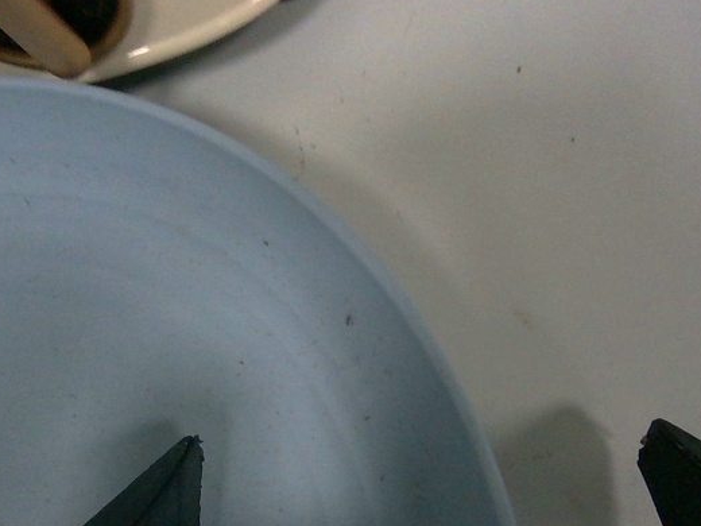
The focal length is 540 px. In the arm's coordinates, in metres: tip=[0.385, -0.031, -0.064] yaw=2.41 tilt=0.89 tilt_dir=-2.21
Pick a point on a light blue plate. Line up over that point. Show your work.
Light blue plate: pixel (136, 289)
Where the gripper would land: (397, 439)
Offset right in the picture ~ -0.058 m
Offset up in the picture ~ 0.034 m
Picture right, in the arm's axes = (cos(yaw), sin(yaw)) = (cos(2.41), sin(2.41)) = (-0.744, 0.668)
Picture up, in the arm's axes = (-sin(yaw), cos(yaw)) = (-0.668, -0.744)
Move = offset right * picture right + offset up * picture up = -0.058 * (-0.744, 0.668) + 0.034 * (-0.668, -0.744) = (0.020, -0.064) m
Goal = tip + move = (0.385, -0.031) + (0.020, -0.064) = (0.405, -0.095) m
Length of the move = sqrt(0.020**2 + (-0.064)**2) = 0.067 m
Lined up to begin with (within 0.02 m)? 0.067 >= 0.02, so no
